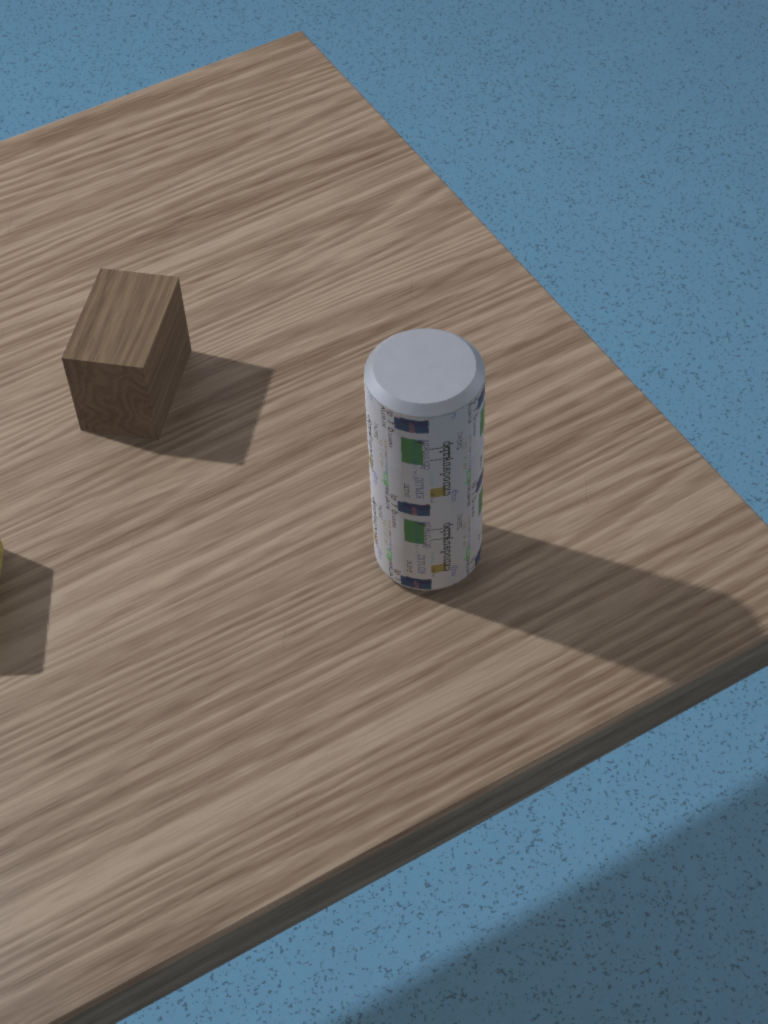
Operator: Identify the one closer to the camera: the can near (426,456) or the block near (128,353).
Robot: The can.
Operator: Checking: how far is the spot at pixel (474,406) from my camera right now in cm? Roughly is fine. Say it as you would aloud.
Robot: Seventy-one centimetres.
Operator: What's the range from the camera to the spot at pixel (109,931) in cm? Roughly is fine. Say it as you would aloud.
Robot: Seventy centimetres.
Operator: If I'm looking through this camera, how far away is the spot at pixel (750,372) in cm? Roughly is fine. Say it as you would aloud.
Robot: One hundred ninety-one centimetres.
Operator: Tell me the distance between the can near (426,456) and the block near (128,353). Answer in cm. Roughly is fine. Say it as you would aloud.
Robot: Twenty centimetres.
Operator: Could you estimate how far the spot at pixel (717,871) is from the camera in cm? Roughly is fine. Say it as you would aloud.
Robot: One hundred fifty-two centimetres.
Operator: Does the spot at pixel (458,491) appear closer to the camera than the spot at pixel (601,380) in this picture?
Robot: Yes.
